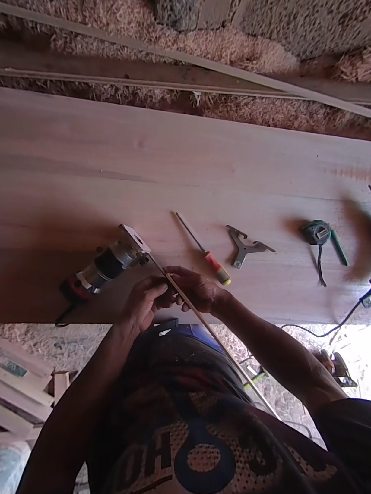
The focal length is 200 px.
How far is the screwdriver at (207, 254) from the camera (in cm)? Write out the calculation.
Edge pixels: (177, 212), (226, 285)
True size across the view ≈ 23.8 cm
Size in pixels = √((226 - 177)² + (285 - 212)²) = 88 px
Distance from the camera = focal length · true size / size in pixels = 200 · 23.8 / 88 = 54.1 cm
